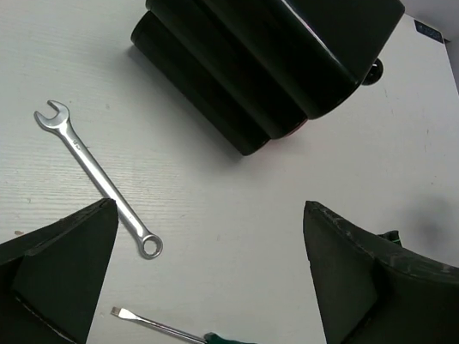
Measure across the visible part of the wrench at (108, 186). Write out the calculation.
Real size ≈ 17.3 cm
Edge pixels: (54, 117), (161, 252)
Size in pixels = √((161 − 54)² + (252 − 117)²) = 172 px
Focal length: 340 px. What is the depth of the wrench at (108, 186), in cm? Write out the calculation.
Distance = focal length × real size ÷ size in pixels = 340 × 17.3 ÷ 172 = 34.2 cm
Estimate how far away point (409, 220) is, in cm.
55.8
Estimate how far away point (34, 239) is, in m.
0.096
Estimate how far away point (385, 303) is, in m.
0.074
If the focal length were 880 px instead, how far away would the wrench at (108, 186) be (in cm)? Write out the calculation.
Distance = focal length × real size ÷ size in pixels = 880 × 17.3 ÷ 172 = 88.5 cm
